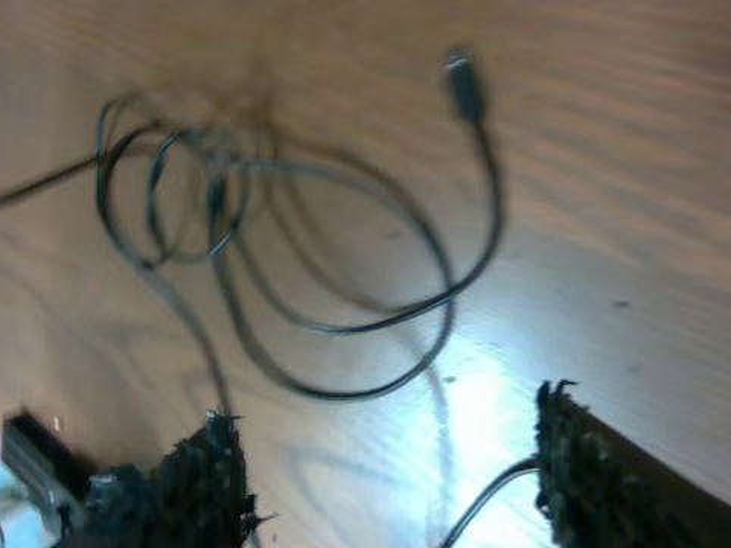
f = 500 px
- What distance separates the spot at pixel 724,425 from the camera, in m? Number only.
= 0.227
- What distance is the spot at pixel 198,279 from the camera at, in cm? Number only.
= 39.1
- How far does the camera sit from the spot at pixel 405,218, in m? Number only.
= 0.295
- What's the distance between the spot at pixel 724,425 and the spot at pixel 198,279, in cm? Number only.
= 34.7
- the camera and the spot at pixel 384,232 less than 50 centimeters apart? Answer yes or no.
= yes
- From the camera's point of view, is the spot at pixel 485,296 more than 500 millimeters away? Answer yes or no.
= no
